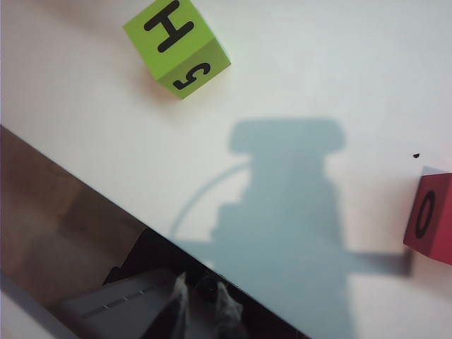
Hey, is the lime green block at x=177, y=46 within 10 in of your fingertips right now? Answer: yes
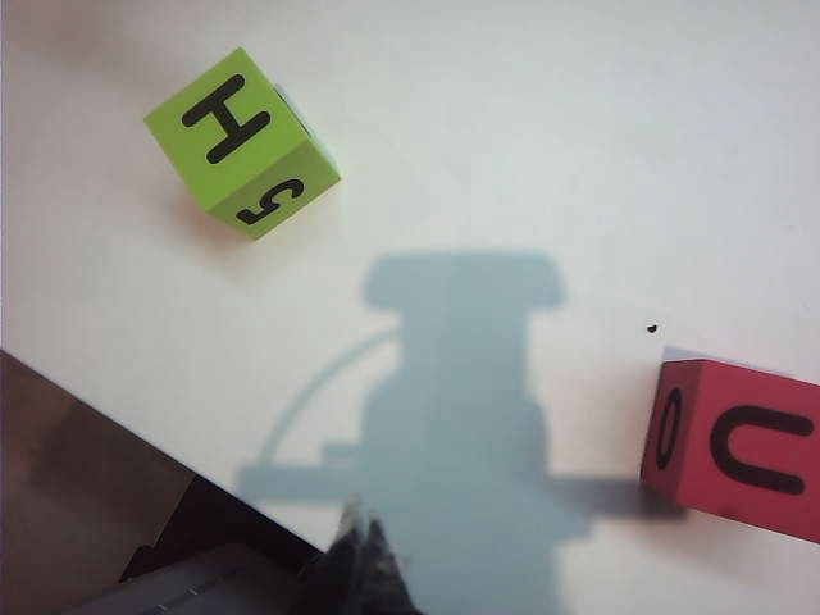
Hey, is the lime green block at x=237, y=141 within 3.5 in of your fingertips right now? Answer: no
